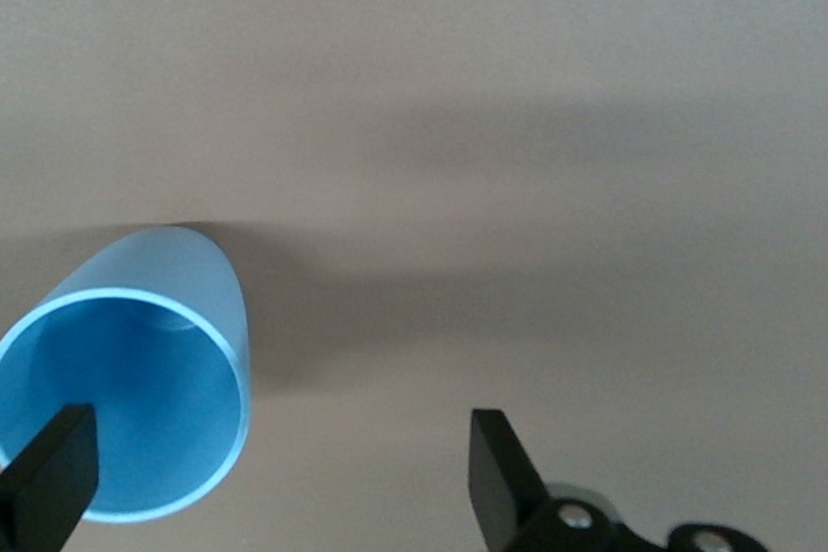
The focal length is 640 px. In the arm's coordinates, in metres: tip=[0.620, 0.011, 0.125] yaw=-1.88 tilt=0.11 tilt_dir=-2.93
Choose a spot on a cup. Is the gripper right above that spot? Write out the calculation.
Cup: pixel (138, 335)
Where the gripper would land: (289, 265)
Offset right in the picture ≈ -0.068 m
Offset up in the picture ≈ -0.029 m
Picture right, in the arm's axes = (cos(yaw), sin(yaw)) = (cos(-1.88), sin(-1.88)) = (-0.304, -0.953)
Picture up, in the arm's axes = (-sin(yaw), cos(yaw)) = (0.953, -0.304)
Move = offset right × picture right + offset up × picture up = -0.068 × (-0.304, -0.953) + (-0.029) × (0.953, -0.304) = (-0.007, 0.074) m
Target = tip + move = (0.620, 0.011) + (-0.007, 0.074) = (0.613, 0.085) m
Distance to move = √((-0.007)² + 0.074²) = 0.074 m
Lined up (within 0.02 m)? 0.074 ≥ 0.02, so no
